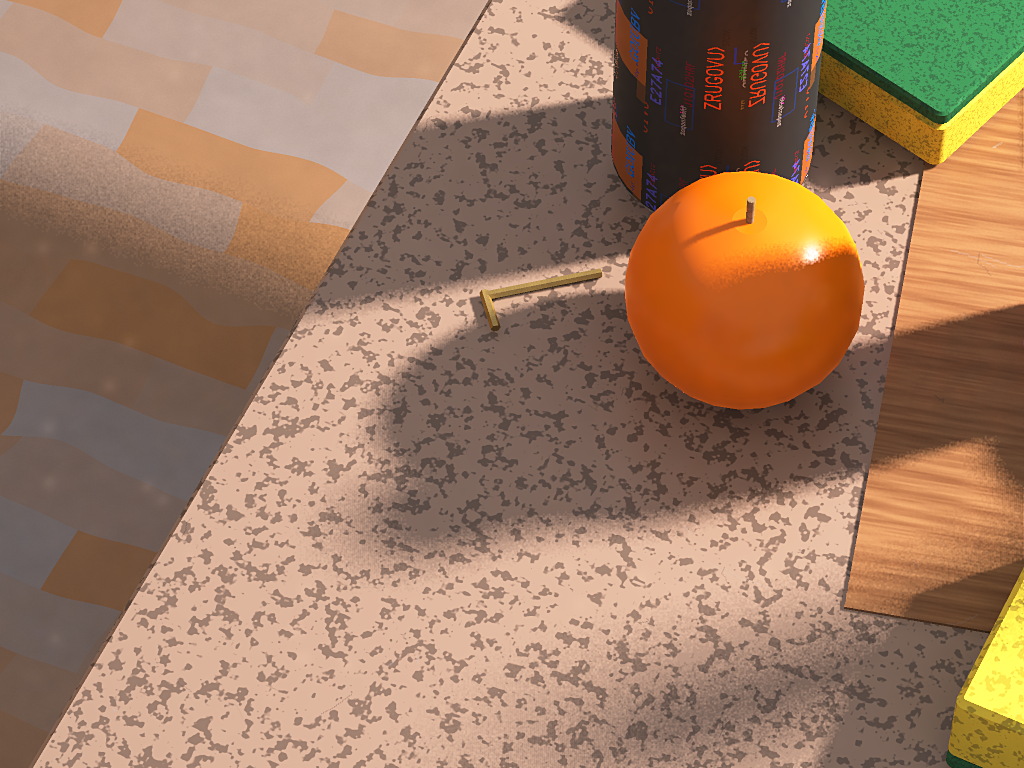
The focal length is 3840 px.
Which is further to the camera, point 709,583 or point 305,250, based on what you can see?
point 305,250

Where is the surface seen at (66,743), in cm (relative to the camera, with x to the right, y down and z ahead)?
(-13.2, 10.6, 113.4)

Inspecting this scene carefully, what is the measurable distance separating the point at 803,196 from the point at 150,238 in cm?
105.9

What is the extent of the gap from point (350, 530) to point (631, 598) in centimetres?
8.9

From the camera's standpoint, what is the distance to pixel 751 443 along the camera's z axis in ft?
3.93

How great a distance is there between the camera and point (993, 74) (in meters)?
1.25

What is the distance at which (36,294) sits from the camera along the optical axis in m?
2.17

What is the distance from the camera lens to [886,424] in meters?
1.20

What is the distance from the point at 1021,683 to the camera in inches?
43.40

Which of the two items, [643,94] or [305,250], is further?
[305,250]

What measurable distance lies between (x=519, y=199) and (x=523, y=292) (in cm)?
4.0

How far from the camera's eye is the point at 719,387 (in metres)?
1.17

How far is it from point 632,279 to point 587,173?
0.302 feet

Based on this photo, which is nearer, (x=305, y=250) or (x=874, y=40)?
(x=874, y=40)

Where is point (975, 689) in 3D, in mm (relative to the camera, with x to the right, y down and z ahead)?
(133, 88, 1101)

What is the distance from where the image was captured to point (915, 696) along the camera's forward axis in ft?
3.75

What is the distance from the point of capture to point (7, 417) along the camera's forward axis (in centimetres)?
211.8

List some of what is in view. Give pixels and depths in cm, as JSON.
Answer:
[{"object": "hex key", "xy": [530, 288], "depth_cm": 123.3}]
